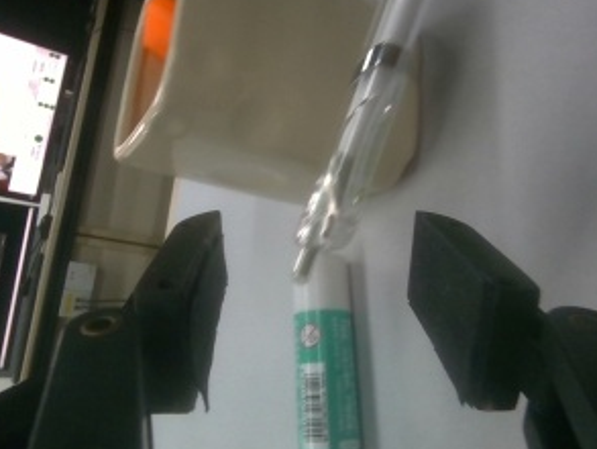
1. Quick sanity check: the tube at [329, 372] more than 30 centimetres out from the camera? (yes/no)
no
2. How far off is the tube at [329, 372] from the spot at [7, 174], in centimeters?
182.4 centimetres
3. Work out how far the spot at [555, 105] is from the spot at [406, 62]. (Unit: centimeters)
6.3 centimetres
